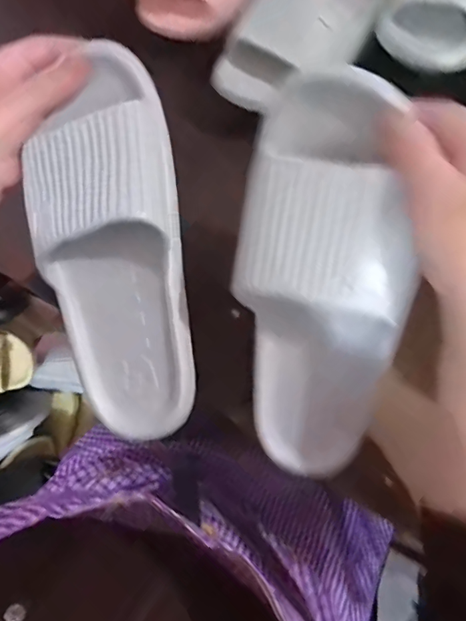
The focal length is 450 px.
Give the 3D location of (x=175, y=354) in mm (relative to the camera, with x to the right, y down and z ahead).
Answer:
(-44, 34, 348)

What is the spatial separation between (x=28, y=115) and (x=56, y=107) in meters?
0.021

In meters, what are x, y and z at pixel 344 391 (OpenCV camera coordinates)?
(0.081, 0.059, 0.327)

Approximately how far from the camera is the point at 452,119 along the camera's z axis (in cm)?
25.7

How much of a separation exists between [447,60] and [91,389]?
18.55 inches

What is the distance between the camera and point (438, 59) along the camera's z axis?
466mm

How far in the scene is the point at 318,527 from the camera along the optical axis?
54.8cm

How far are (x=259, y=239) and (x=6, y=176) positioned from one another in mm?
202

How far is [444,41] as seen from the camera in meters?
0.465

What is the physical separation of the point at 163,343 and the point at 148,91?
184 millimetres

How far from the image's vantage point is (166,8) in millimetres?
507

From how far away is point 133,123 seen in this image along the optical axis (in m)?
0.315

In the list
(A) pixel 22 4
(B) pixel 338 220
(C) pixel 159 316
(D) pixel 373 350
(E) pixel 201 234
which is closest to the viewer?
(B) pixel 338 220

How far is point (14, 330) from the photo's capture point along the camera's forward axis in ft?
2.618

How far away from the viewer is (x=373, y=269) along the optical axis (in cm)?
26.7

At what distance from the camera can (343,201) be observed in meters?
0.269

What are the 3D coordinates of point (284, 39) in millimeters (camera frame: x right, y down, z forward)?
(54, -289, 480)

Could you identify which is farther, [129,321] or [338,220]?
[129,321]

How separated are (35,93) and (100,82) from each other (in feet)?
0.151

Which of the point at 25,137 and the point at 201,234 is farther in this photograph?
the point at 201,234

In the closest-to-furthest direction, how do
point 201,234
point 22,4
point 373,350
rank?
point 373,350, point 201,234, point 22,4

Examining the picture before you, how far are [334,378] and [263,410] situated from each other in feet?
0.203

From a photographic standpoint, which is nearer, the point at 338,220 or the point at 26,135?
the point at 338,220
